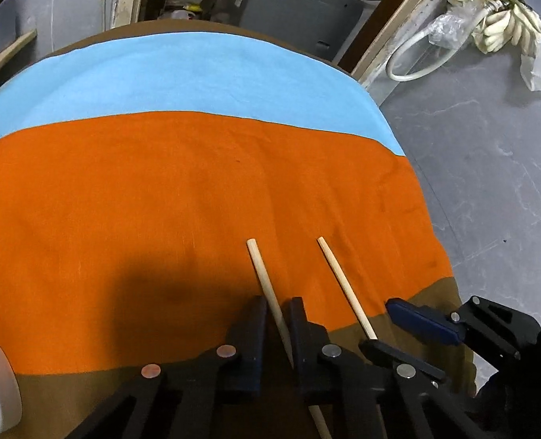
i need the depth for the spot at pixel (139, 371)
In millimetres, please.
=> 79 millimetres.
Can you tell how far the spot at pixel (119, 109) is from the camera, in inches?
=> 5.2 inches.
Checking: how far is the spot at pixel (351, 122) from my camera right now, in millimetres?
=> 232 millimetres.
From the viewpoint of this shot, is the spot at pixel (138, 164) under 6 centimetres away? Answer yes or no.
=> No.
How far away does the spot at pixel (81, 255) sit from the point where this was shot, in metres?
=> 0.091 metres.
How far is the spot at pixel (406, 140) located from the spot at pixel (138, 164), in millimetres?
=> 795 millimetres.
